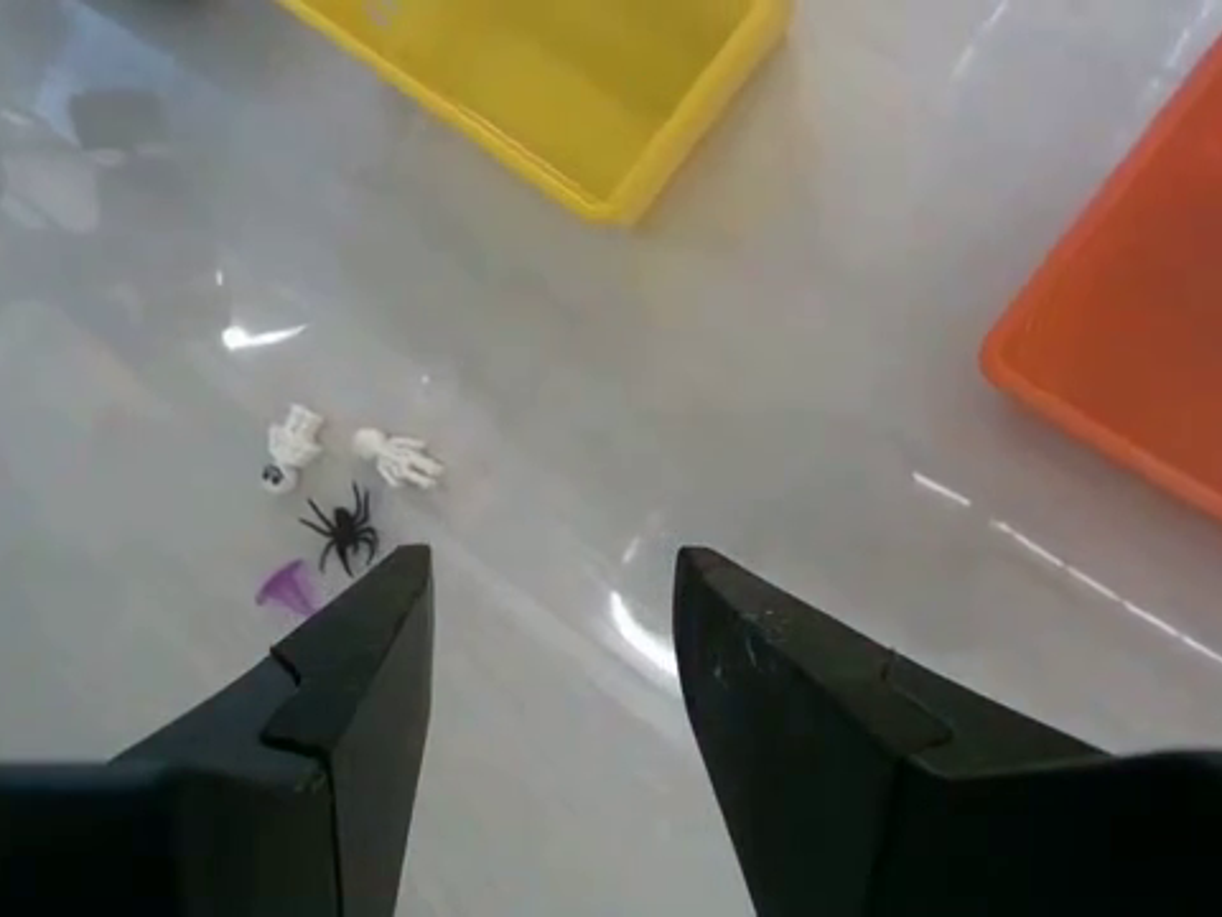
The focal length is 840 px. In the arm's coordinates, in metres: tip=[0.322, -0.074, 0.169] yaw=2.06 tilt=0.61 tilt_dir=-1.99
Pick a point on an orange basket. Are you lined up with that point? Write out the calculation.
Orange basket: at (1187, 281)
Where the gripper would land if it went straight down: (743, 569)
Gap right in the picture ≈ 0.122 m
Gap up in the picture ≈ 0.080 m
Picture right, in the arm's axes = (cos(yaw), sin(yaw)) = (cos(2.06), sin(2.06)) = (-0.470, 0.883)
Picture up, in the arm's axes = (-sin(yaw), cos(yaw)) = (-0.883, -0.470)
Move = gap right × picture right + gap up × picture up = 0.122 × (-0.470, 0.883) + 0.080 × (-0.883, -0.470) = (-0.128, 0.070) m
New position = tip + move = (0.322, -0.074) + (-0.128, 0.070) = (0.194, -0.004) m
Distance to move = √((-0.128)² + 0.070²) = 0.146 m
Lined up (within 0.02 m)? 0.146 ≥ 0.02, so no
